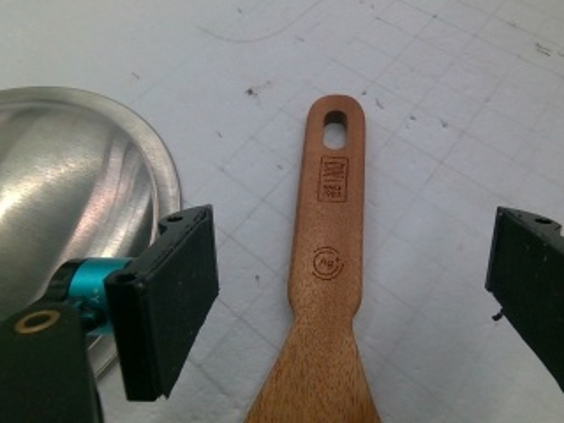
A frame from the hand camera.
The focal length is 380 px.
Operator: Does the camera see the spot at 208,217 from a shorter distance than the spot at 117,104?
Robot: Yes.
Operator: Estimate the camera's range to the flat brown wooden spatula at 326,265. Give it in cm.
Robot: 12.9
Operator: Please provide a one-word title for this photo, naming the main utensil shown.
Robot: Spatula
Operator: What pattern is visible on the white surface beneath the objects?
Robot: The white surface bears a faint grid of thin lines, along with some scattered dark marks.
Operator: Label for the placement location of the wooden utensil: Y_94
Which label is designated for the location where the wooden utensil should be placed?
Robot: Y_94
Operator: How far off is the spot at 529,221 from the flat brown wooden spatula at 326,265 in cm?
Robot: 6.4
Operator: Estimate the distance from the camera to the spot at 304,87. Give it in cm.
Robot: 17.5
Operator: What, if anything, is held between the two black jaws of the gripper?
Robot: Nothing is being held
